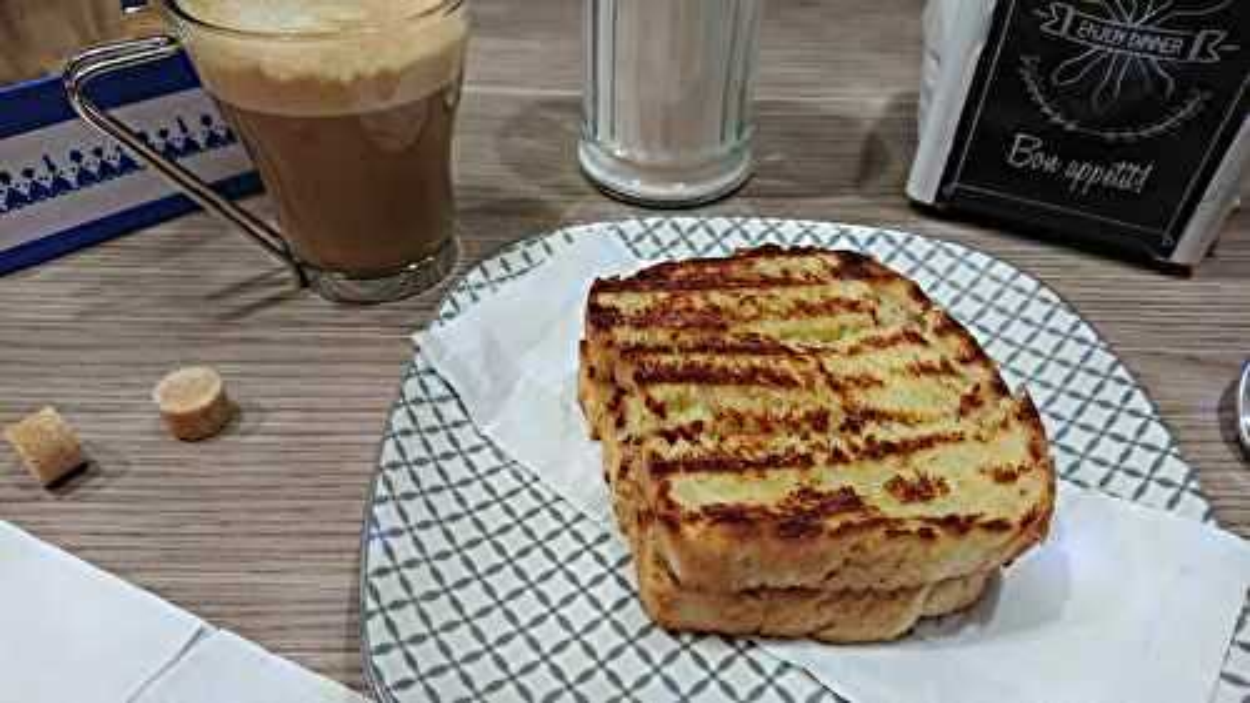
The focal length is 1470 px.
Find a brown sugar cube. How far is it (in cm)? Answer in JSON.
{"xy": [193, 404], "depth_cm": 44.3}
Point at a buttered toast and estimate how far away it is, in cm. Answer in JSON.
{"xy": [806, 429], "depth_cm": 41.2}
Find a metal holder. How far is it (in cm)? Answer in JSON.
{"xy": [148, 153], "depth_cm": 47.2}
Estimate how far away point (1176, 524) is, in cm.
40.8
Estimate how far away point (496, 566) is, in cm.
40.0
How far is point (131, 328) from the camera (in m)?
0.486
